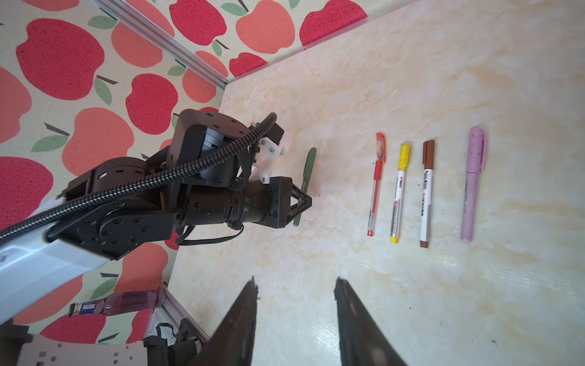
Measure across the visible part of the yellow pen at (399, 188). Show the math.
Real size: about 13.9 cm
Endpoints: (393, 243), (405, 144)
Apparent size = sqrt((405 - 393)^2 + (243 - 144)^2) = 100 px
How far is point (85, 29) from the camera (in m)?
0.551
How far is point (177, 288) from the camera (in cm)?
62.3
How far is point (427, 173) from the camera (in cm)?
28.5
